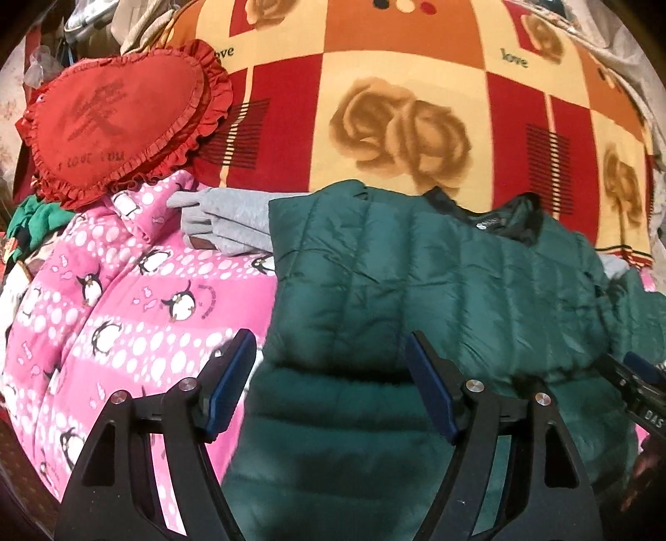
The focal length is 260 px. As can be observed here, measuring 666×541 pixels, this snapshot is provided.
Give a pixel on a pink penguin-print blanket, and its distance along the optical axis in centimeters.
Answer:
[125, 316], 23.1 centimeters

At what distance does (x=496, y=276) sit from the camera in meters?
0.201

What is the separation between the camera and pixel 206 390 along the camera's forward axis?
0.070 meters

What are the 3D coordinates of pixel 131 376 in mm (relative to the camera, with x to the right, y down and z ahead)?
(-191, 100, 177)

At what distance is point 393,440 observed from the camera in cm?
13.5

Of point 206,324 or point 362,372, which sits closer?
point 362,372

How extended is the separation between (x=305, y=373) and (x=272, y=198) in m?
0.221

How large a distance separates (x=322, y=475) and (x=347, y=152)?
35.7 cm

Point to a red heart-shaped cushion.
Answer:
(121, 121)

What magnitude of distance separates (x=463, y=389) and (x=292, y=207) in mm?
215

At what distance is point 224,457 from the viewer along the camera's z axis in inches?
5.38

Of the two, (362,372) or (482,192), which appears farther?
(482,192)

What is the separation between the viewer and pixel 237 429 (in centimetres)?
15.4

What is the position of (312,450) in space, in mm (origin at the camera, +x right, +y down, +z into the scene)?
(-11, 108, 130)

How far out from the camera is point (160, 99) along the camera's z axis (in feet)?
0.932

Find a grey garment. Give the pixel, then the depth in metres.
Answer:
(233,217), 0.282 metres

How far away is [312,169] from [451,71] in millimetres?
273

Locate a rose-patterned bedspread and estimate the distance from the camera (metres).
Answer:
[396,83], 0.289 metres

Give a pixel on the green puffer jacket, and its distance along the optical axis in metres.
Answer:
(416, 283), 0.201 metres

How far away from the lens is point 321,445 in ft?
0.434

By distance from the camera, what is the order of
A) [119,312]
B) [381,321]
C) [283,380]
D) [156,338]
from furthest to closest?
[119,312], [156,338], [381,321], [283,380]

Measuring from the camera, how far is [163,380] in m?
0.179
